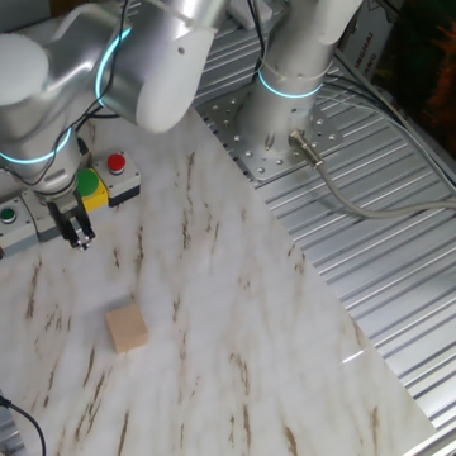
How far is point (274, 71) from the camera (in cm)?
106.2
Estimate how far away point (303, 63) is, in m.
1.019
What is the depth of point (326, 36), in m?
0.963
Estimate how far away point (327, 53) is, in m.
1.015
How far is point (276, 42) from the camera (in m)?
1.019
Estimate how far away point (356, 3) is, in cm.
93.5
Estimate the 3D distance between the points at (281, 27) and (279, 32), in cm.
1.1
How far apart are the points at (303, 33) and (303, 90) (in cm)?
13.6
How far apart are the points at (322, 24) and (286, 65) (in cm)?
11.4
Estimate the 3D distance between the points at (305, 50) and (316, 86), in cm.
11.5
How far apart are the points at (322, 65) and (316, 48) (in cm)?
5.7
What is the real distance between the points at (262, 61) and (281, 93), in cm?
6.8
